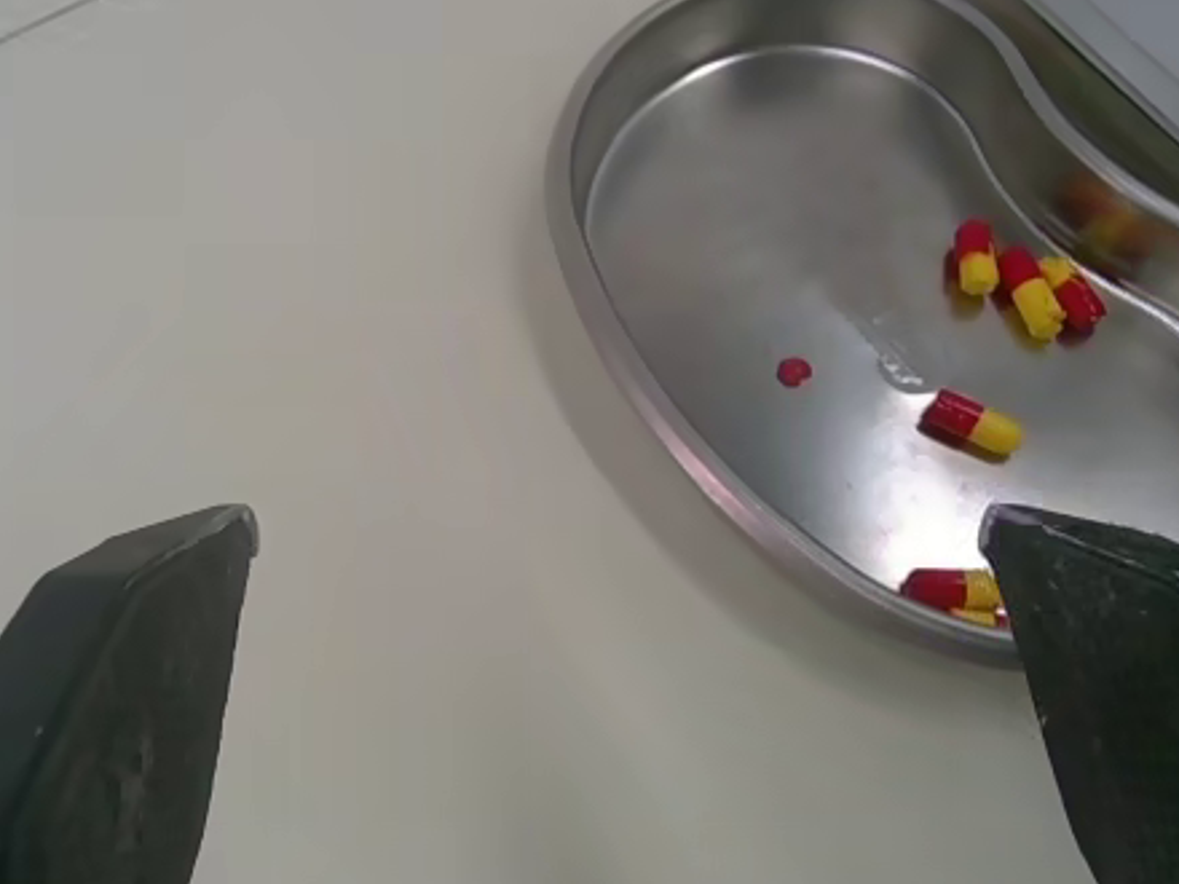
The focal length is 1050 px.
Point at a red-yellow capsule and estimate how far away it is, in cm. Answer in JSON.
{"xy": [952, 413], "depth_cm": 21.5}
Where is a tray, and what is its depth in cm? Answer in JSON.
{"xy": [775, 151], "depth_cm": 25.5}
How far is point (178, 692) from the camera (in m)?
0.079
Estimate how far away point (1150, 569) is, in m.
0.077
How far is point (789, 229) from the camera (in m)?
0.246
